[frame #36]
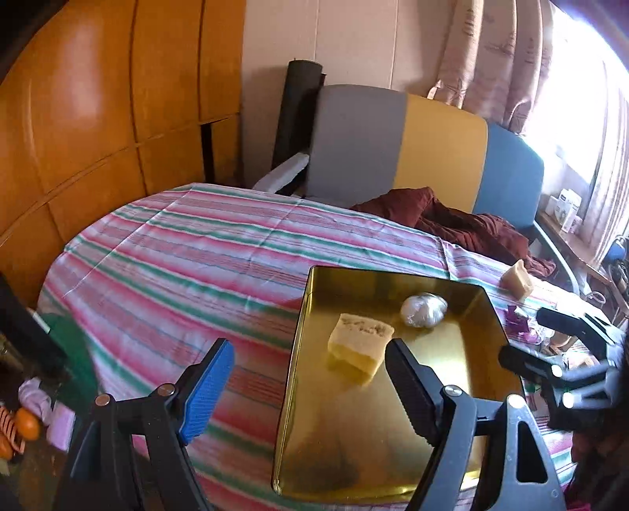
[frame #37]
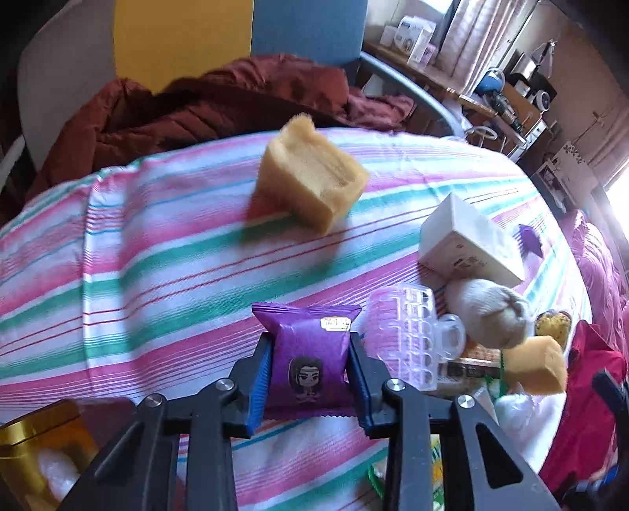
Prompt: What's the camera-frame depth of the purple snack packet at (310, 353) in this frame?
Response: Depth: 101 millimetres.

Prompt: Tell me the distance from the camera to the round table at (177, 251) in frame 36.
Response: That's 416 millimetres.

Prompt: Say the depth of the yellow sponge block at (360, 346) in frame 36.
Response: That's 252 millimetres.

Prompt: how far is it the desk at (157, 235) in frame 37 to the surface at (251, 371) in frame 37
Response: Estimated: 131 millimetres.

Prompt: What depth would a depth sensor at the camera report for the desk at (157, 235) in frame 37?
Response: Looks like 152 millimetres.

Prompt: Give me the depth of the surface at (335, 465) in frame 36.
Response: I'd estimate 184 millimetres.

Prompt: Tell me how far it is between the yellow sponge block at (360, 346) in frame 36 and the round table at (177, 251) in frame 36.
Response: Best guess: 372 millimetres.

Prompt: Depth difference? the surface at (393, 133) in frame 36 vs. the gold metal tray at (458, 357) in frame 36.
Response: Just about 543 millimetres.

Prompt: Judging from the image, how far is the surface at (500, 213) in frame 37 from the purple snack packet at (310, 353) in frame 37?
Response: Roughly 367 millimetres.

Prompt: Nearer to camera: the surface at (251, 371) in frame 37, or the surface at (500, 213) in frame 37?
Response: The surface at (251, 371) in frame 37.

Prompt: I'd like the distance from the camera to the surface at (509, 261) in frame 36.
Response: Depth: 497 millimetres.

